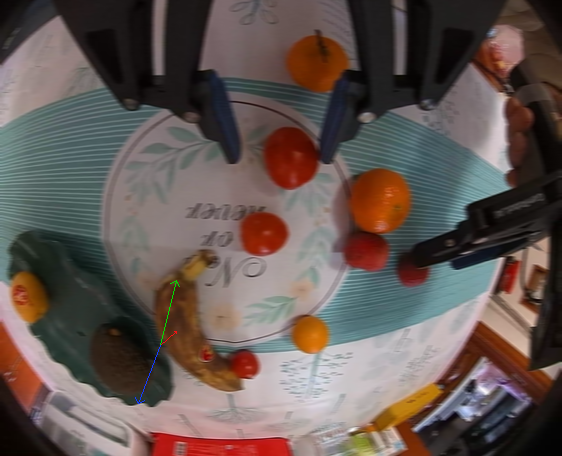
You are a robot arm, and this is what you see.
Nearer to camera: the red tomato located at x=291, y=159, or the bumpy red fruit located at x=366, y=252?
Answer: the red tomato
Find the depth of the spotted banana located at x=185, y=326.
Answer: 12.5 centimeters
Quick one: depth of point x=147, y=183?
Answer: 12.6 centimeters
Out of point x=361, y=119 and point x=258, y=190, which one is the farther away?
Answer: point x=258, y=190
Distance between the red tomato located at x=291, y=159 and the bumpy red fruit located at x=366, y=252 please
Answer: 8.0 centimeters
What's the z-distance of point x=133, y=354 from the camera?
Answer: 11.6 centimeters
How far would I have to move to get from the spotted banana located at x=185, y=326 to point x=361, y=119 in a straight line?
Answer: 16.0 centimeters
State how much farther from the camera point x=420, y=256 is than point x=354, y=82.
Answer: 6.9 centimeters
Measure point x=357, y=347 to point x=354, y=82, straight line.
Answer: 25.0 centimeters
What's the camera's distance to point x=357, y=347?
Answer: 20.0 centimeters
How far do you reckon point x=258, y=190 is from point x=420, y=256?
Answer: 12.7 centimeters
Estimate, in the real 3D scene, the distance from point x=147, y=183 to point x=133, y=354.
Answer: 13.9 centimeters
